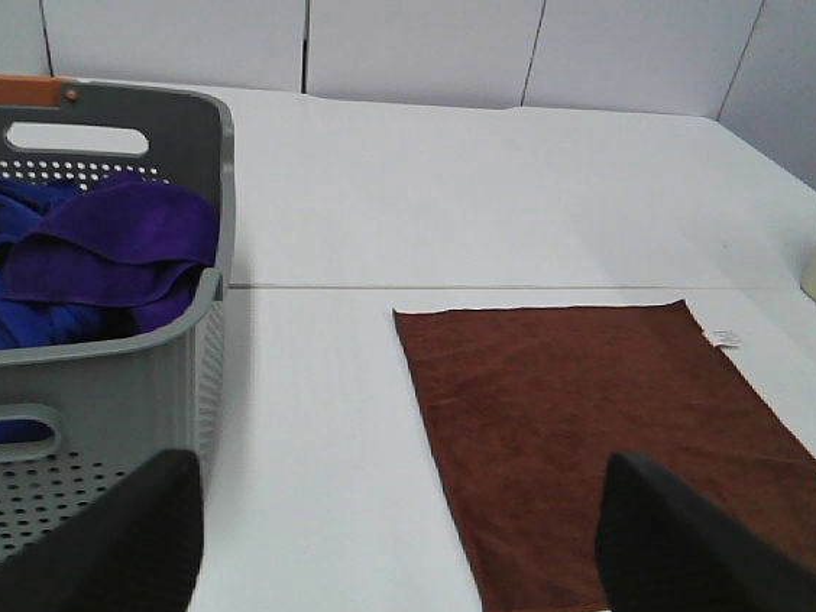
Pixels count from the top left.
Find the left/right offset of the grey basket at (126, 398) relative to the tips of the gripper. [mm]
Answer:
left: 135
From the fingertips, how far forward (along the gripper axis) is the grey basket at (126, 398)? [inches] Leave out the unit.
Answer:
8.6
